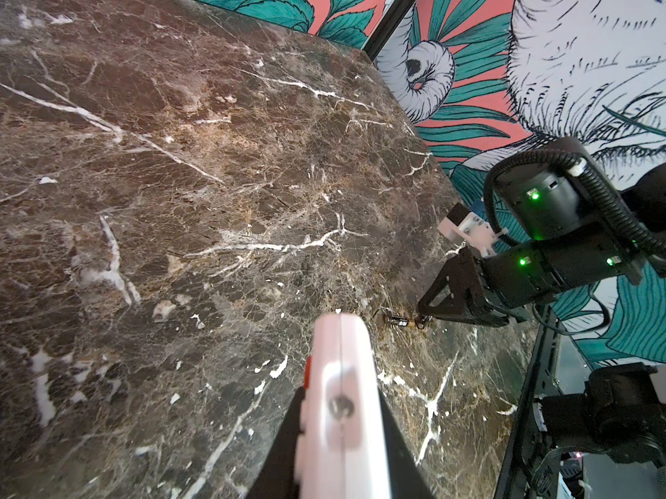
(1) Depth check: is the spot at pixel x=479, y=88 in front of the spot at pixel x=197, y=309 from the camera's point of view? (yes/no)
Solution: no
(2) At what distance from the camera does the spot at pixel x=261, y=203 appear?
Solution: approximately 30.9 cm
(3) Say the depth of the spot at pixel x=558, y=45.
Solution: approximately 50.6 cm
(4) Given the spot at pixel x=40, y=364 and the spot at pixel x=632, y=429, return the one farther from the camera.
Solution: the spot at pixel x=632, y=429
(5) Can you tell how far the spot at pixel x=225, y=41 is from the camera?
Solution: approximately 39.1 cm
